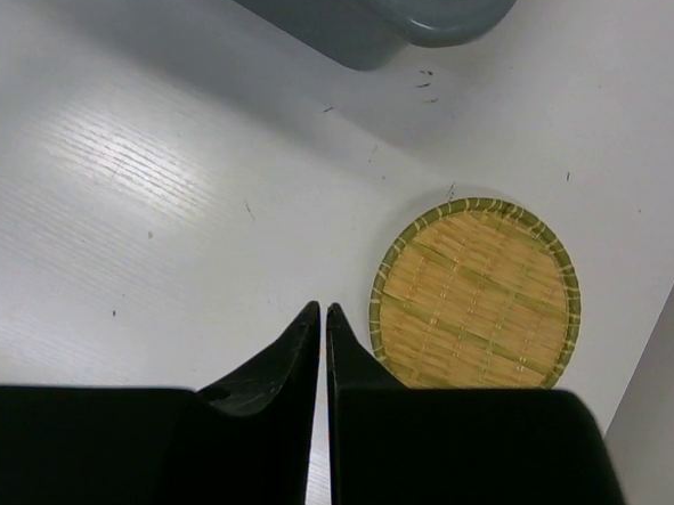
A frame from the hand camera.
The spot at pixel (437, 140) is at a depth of 35.8 cm.
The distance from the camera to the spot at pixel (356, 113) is 34.5 cm.
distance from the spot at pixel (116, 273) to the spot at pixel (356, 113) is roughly 21.2 cm
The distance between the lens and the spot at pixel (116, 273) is 31.6 cm.
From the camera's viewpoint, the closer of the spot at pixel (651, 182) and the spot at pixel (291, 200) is the spot at pixel (291, 200).
